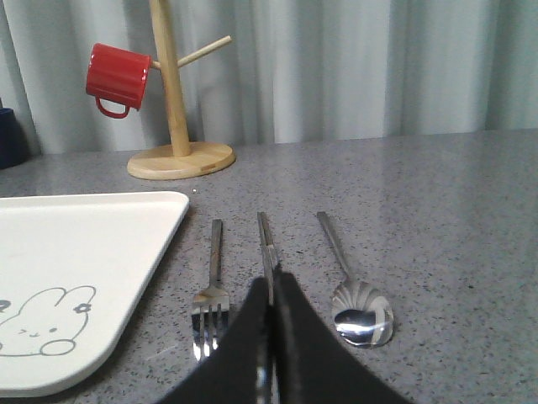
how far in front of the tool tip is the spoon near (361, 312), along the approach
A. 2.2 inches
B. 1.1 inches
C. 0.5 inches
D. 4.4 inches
D.

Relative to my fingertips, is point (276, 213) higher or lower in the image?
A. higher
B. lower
A.

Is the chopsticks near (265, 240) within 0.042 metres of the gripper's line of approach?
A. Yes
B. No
B.

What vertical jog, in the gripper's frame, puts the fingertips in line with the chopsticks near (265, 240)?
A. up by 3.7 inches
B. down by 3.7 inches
B.

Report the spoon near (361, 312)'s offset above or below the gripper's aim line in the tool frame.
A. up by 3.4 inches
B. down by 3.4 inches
B.

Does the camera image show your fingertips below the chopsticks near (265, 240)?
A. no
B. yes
B.

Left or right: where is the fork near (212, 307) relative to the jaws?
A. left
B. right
A.

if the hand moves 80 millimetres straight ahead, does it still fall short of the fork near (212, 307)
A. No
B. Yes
B.

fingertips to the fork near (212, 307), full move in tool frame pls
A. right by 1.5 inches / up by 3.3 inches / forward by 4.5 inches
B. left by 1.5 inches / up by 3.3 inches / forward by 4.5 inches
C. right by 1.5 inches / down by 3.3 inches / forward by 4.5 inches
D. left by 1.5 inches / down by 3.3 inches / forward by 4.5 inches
D.

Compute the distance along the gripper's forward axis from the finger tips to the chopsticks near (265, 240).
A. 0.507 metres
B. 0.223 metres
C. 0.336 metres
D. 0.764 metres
B.

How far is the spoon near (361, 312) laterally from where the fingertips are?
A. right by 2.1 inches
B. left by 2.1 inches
A.

